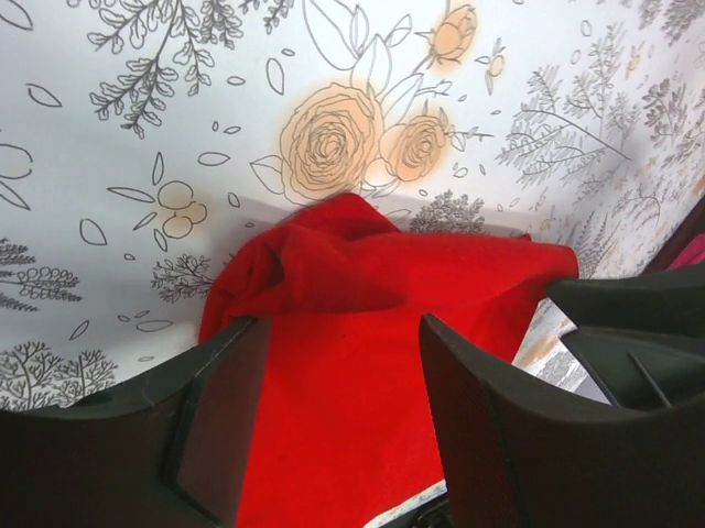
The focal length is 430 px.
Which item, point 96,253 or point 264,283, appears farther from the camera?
point 264,283

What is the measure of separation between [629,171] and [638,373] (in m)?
0.153

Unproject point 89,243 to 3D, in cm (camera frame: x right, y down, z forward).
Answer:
(-6.5, -0.6, 11.0)

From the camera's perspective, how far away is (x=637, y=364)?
229 mm

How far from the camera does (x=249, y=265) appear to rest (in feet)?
0.442

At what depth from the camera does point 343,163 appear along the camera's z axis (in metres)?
0.146

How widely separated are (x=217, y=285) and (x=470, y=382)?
0.279 ft

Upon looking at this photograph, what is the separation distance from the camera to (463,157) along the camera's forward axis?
183 millimetres

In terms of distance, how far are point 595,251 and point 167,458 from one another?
0.386 meters

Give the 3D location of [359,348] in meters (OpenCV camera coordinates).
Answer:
(0.007, 0.035, 0.187)

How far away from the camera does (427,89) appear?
0.149 metres

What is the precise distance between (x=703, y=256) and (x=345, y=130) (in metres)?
0.531

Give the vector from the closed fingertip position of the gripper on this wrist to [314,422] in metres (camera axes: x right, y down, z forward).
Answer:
(-0.012, 0.051, 0.044)

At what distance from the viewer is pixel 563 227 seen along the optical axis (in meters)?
0.292

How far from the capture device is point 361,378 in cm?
19.7

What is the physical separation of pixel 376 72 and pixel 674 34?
0.209m

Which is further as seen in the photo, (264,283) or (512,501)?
(264,283)

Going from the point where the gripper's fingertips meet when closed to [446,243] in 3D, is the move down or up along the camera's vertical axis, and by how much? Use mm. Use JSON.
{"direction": "up", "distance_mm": 28}

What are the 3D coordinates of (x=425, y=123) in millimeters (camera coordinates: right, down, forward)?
(30, -53, 158)

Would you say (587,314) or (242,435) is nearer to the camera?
(242,435)

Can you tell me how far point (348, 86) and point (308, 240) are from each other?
0.048 meters

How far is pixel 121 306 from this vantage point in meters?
0.126

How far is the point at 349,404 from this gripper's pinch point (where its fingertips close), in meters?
0.068

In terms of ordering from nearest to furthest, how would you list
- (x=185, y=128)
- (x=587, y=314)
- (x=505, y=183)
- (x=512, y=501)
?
(x=512, y=501), (x=185, y=128), (x=505, y=183), (x=587, y=314)

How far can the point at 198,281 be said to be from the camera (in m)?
0.137

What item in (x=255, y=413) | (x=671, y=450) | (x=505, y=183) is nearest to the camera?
(x=671, y=450)

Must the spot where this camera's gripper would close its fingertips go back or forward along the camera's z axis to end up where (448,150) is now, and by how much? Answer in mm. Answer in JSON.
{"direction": "forward", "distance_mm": 25}
